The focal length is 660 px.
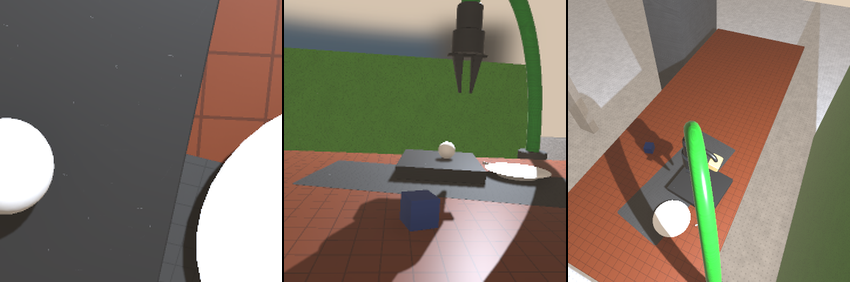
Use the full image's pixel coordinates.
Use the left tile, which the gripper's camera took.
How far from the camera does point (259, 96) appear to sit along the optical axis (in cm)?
31.7

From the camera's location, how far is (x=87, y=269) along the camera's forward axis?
309 mm

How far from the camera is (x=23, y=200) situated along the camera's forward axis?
0.858 ft

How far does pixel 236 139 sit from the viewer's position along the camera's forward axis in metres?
0.322

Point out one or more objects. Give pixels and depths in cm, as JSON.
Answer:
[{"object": "ball", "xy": [5, 166], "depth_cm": 25.4}]
